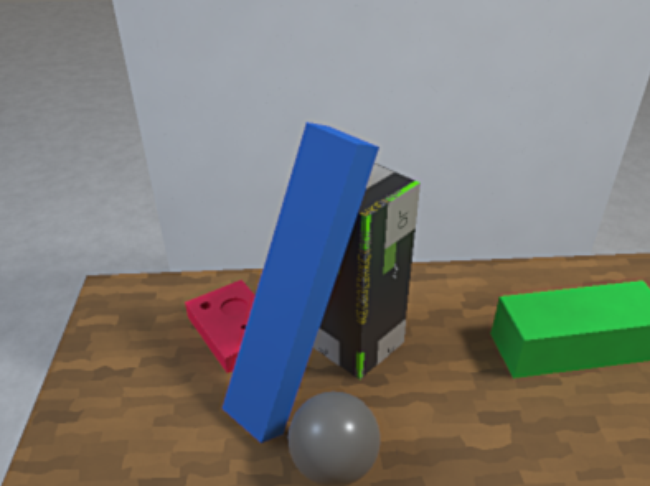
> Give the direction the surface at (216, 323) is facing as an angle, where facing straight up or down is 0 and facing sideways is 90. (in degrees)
1°
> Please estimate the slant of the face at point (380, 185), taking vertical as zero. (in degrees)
90°
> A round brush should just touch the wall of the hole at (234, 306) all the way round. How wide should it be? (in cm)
2.6 centimetres
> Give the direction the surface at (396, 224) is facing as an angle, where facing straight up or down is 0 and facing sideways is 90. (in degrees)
90°
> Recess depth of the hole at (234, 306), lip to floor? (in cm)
0.4 centimetres
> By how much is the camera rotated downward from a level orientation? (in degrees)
37°
